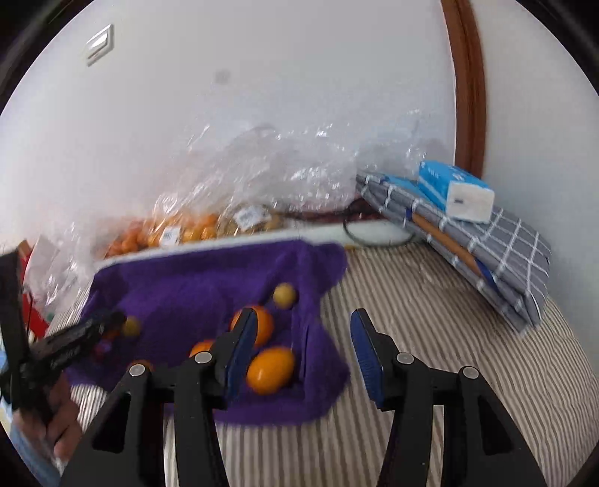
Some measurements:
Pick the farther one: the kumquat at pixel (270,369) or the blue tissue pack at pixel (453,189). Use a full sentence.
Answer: In this photo, of the kumquat at pixel (270,369) and the blue tissue pack at pixel (453,189), the more distant one is the blue tissue pack.
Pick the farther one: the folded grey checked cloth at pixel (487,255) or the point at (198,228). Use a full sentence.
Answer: In this photo, of the folded grey checked cloth at pixel (487,255) and the point at (198,228), the more distant one is the point at (198,228).
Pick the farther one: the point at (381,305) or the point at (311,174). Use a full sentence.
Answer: In this photo, of the point at (381,305) and the point at (311,174), the more distant one is the point at (311,174).
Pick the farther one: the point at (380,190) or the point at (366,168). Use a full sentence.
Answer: In this photo, of the point at (380,190) and the point at (366,168), the more distant one is the point at (366,168).
